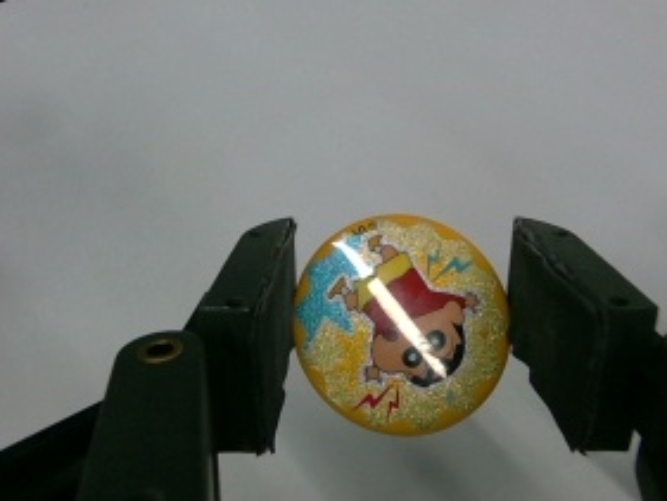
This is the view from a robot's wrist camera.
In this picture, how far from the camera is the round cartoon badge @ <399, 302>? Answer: Its depth is about 8.8 centimeters.
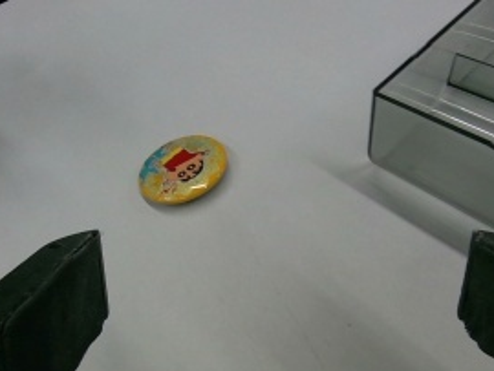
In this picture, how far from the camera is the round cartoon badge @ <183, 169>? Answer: Its depth is about 18.4 centimeters.
